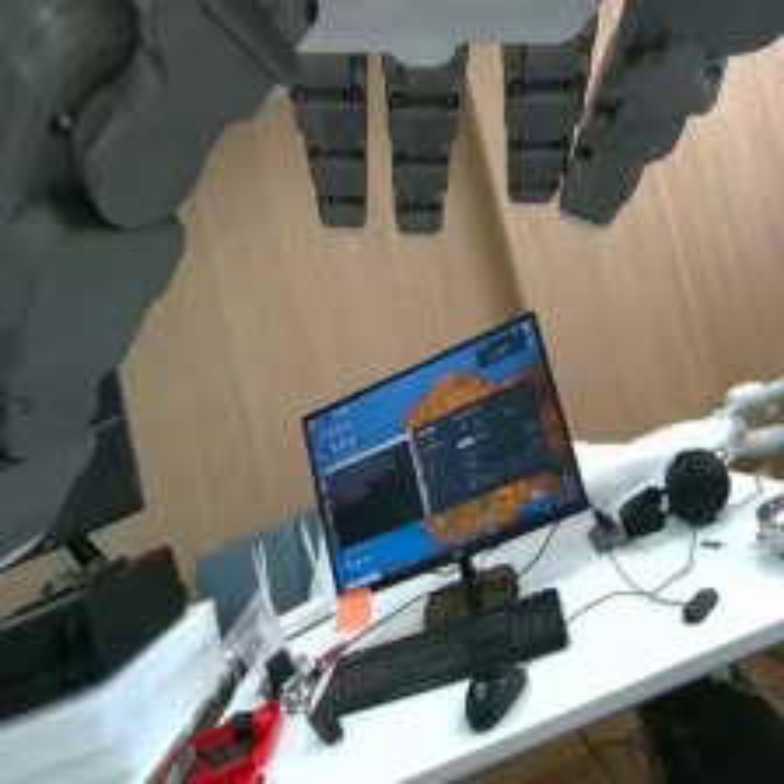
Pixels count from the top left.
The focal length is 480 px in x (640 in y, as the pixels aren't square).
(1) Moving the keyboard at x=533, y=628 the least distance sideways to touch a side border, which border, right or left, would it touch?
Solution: right
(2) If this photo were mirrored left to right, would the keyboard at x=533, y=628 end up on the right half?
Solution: no
